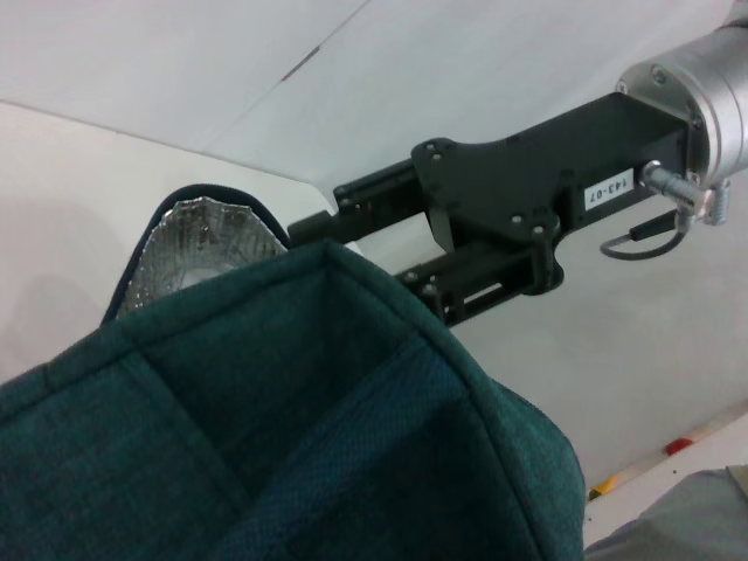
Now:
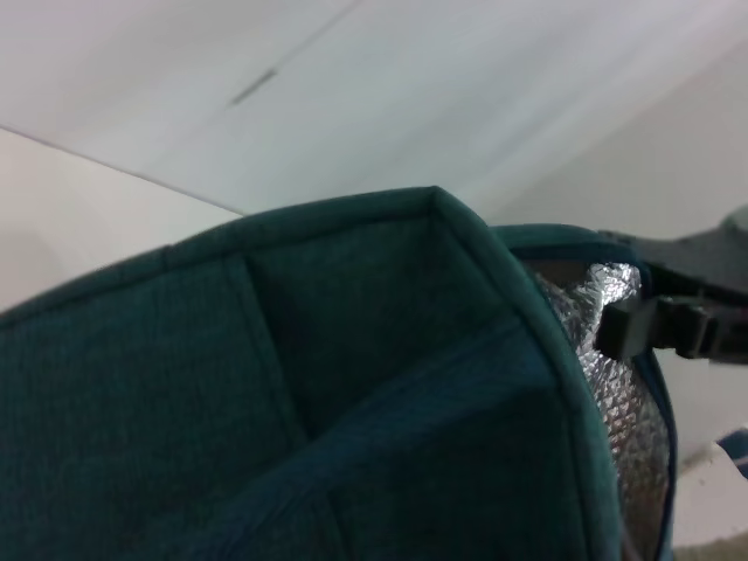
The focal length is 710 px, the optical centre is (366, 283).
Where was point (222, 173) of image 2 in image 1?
[275, 144]
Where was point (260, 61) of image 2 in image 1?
[301, 41]
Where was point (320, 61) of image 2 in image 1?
[359, 35]
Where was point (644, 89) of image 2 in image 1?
[700, 26]
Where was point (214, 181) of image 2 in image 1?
[268, 152]
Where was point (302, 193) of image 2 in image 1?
[351, 156]
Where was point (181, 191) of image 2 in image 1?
[239, 163]
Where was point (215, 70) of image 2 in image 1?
[261, 53]
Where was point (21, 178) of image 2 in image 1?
[98, 165]
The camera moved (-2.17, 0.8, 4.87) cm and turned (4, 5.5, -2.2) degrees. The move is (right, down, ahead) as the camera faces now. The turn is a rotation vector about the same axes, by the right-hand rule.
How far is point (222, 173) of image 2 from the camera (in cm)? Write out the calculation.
In image 1: (275, 144)
Lens distortion: small
With the camera's turn undone = (275, 144) rotated by (-4, -5.5, 2.2) degrees = (211, 188)
Shift in y = 188 - 173 = 15 px
Pixels from centre = 188 - 283 = -95 px
Depth = (focal length * move down - pixels from centre * move ahead) / shift = (710 * 0.8 - (-95) * 4.87) / 15 = (568 - (-462.65)) / 15 = 1030.65 / 15 = 68.7 cm
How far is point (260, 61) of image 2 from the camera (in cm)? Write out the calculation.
In image 1: (301, 41)
Lens distortion: small
With the camera's turn undone = (301, 41) rotated by (-4, -5.5, 2.2) degrees = (242, 89)
Shift in y = 89 - 61 = 28 px
Pixels from centre = 89 - 283 = -194 px
Depth = (focal length * move down - pixels from centre * move ahead) / shift = (710 * 0.8 - (-194) * 4.87) / 28 = (568 - (-944.78)) / 28 = 1512.78 / 28 = 54.0 cm
